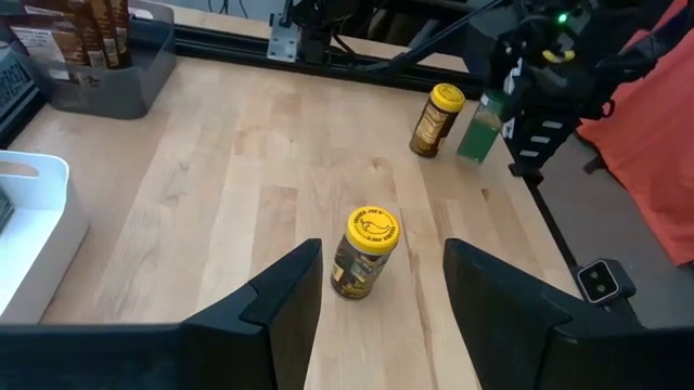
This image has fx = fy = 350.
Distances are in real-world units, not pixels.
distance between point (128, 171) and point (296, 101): 11.0 inches
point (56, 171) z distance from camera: 13.0 inches
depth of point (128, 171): 17.0 inches
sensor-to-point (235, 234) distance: 16.0 inches
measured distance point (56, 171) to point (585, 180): 91.7 inches
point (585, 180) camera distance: 78.6 inches
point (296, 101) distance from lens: 23.5 inches
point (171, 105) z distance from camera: 20.7 inches
